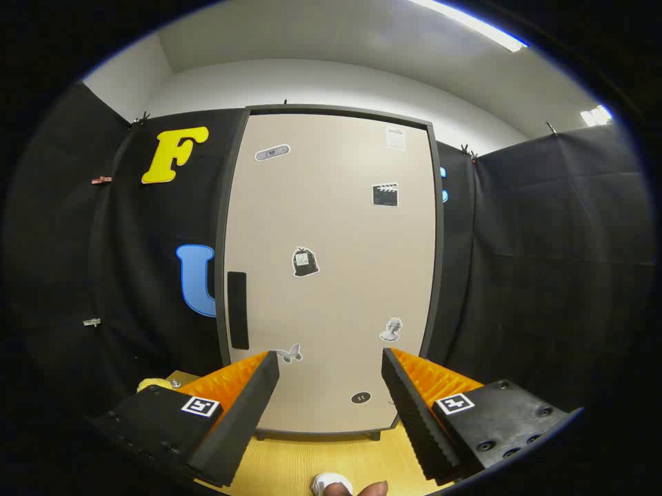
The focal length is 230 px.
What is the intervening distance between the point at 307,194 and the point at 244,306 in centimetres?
22.5

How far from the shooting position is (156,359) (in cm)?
62.8

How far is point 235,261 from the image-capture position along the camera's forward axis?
329mm

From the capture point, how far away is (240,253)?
0.330 metres

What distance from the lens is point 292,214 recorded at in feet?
1.099

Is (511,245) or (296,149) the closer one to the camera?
(296,149)

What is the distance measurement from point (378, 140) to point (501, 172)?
3.183 ft

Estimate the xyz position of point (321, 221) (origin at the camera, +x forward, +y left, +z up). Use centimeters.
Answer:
(33.7, 1.5, 4.6)

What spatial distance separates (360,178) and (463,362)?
1.151 meters

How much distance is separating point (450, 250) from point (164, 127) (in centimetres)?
157.8

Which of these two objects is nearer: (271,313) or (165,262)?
(271,313)

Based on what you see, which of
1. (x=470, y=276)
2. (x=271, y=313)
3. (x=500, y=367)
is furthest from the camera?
(x=470, y=276)

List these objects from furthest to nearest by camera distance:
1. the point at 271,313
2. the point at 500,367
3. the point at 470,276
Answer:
the point at 470,276, the point at 500,367, the point at 271,313

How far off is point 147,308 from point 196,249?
367 millimetres

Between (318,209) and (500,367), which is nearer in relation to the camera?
(318,209)

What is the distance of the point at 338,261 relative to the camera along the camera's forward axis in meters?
0.337

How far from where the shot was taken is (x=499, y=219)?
0.872 metres

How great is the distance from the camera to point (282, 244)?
1.093ft

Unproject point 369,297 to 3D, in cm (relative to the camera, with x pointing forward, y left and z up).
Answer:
(33.9, -6.1, -8.8)

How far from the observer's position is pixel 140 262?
0.654 m

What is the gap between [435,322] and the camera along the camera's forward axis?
0.990m

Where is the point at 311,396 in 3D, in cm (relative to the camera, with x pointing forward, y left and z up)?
(34.0, 3.7, -32.2)

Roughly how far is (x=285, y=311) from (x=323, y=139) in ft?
1.073
